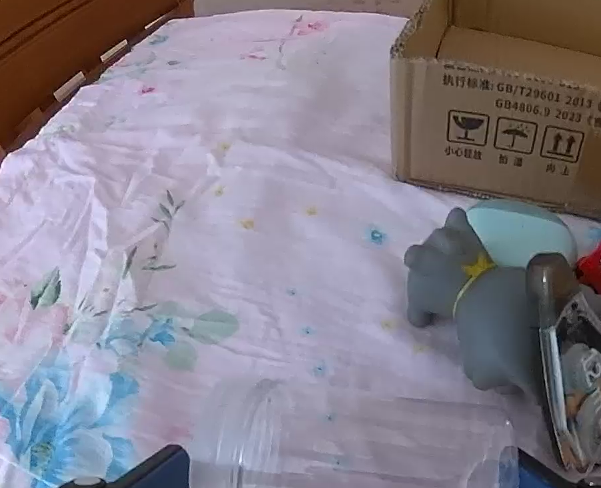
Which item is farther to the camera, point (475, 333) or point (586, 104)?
point (586, 104)

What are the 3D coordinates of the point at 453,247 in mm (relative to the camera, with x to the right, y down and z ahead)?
(56, 0, 179)

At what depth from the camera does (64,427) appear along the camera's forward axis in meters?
0.183

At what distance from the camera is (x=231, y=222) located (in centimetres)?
25.8

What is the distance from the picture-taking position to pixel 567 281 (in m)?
0.137

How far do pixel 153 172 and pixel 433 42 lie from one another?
0.211 meters

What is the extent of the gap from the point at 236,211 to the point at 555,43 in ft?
1.117

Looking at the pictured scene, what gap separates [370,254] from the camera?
9.29 inches

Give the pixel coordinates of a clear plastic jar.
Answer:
(363,459)

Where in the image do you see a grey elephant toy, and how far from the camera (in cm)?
[475,300], 16.9 cm

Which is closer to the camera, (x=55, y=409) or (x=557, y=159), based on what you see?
(x=55, y=409)

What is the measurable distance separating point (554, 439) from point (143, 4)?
2.138 feet

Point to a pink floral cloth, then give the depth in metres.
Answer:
(148, 259), 0.245 metres

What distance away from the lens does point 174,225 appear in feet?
0.855

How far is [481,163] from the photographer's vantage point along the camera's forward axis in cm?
24.5

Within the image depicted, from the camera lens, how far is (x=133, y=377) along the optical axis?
0.647 ft

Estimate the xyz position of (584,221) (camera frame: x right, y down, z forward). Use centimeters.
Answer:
(15.4, -1.8, 24.1)

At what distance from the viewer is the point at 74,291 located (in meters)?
0.238

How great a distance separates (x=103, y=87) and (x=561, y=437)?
42.6cm

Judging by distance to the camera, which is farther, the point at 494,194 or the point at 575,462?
the point at 494,194
